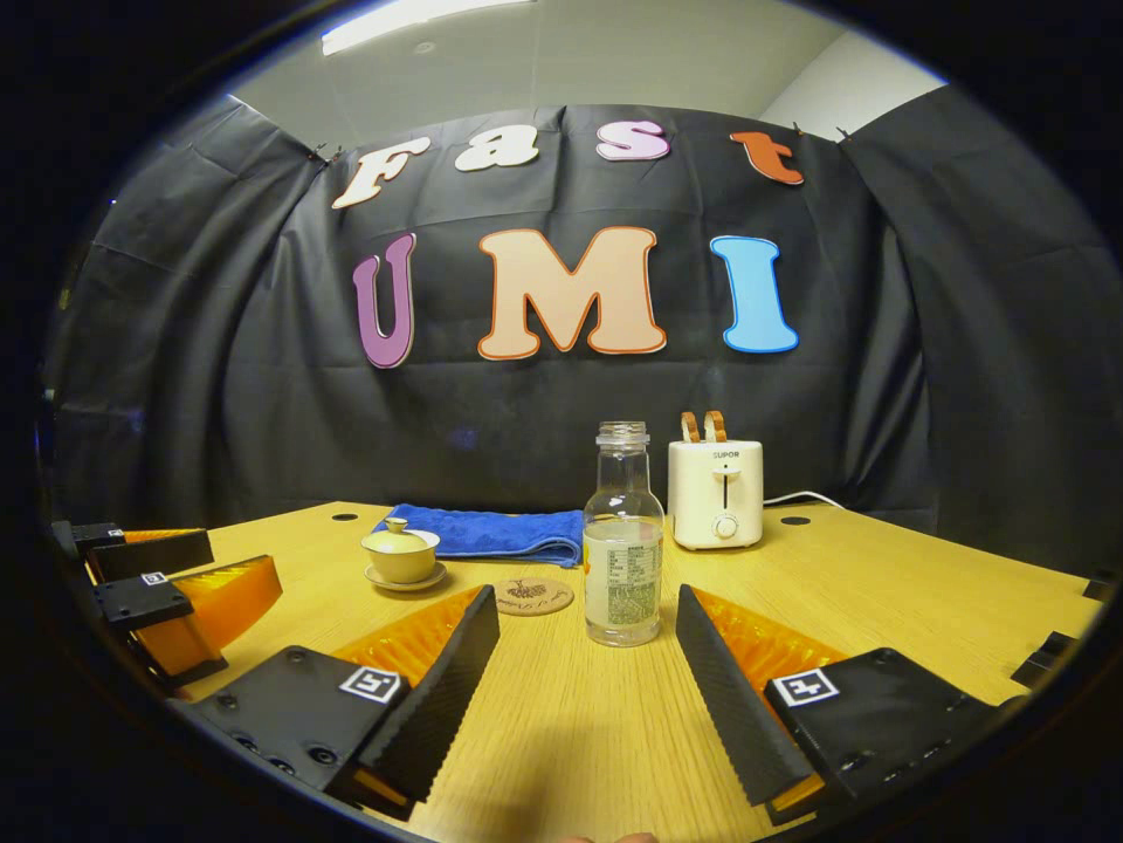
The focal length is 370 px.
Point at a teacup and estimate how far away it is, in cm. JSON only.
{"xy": [399, 554], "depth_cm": 32.5}
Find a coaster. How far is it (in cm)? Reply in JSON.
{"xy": [535, 597], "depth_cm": 36.2}
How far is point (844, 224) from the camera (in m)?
0.694
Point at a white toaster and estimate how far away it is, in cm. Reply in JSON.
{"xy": [715, 493], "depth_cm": 49.4}
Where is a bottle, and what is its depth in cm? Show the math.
Location: (622, 536)
Edge pixels: (583, 533), (662, 535)
Apparent size = √((662 - 583)² + (535 - 533)²) = 79 px
Real size ≈ 6.0 cm
Distance = focal length × real size / apparent size = 370 × 6.0 / 79 = 28.1 cm
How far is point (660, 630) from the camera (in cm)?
29.2
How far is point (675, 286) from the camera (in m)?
0.720
